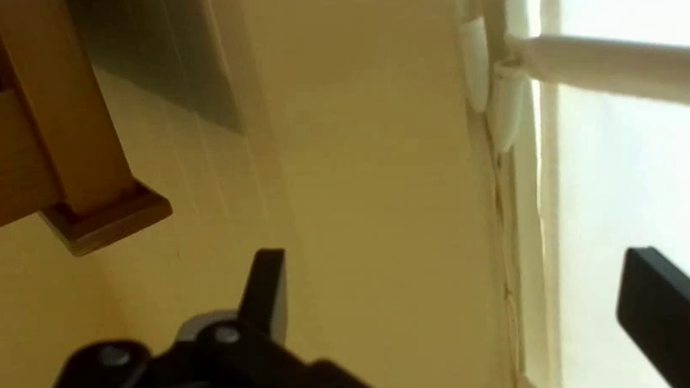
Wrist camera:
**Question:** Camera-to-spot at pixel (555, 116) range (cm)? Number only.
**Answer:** 21

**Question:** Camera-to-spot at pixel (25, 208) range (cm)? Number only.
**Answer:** 36

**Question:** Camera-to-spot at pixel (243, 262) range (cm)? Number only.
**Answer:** 56

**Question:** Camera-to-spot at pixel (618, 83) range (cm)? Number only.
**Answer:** 18

